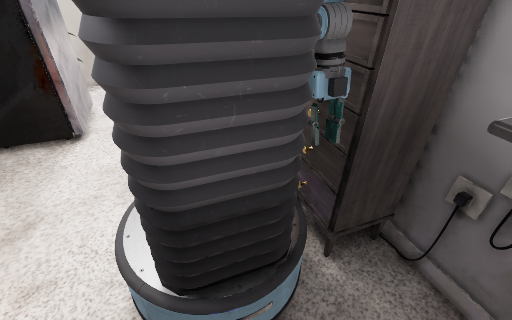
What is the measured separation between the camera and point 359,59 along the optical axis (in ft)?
1.77

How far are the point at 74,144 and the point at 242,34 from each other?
1537 mm

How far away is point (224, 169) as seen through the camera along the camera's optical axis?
1.229 feet

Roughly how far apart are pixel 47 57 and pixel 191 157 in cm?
136.3

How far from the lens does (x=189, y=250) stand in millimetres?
451

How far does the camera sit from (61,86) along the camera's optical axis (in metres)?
1.31

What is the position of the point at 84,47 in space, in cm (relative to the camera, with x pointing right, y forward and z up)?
(-140.3, 209.2, 92.0)

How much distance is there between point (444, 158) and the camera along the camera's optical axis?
70.5cm

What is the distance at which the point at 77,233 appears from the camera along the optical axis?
0.93m

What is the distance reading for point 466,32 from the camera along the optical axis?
537 millimetres

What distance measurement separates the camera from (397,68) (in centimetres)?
52.1

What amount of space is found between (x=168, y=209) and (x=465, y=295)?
84.2 centimetres

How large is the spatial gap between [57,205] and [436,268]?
1397mm

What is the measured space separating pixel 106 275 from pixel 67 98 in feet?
3.37

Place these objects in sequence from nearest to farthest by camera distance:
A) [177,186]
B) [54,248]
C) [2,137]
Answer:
[177,186] < [54,248] < [2,137]

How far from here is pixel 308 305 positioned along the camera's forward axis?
29.11 inches

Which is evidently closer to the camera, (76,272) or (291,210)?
(291,210)

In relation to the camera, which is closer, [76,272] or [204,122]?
[204,122]

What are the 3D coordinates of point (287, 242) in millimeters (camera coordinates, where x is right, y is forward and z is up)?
(72, 584, -189)

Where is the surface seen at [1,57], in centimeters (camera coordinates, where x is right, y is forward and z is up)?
(-116.6, 117.1, 47.0)

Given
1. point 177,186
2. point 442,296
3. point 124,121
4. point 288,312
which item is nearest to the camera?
point 124,121

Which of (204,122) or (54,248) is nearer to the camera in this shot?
(204,122)

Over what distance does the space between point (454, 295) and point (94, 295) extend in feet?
3.44
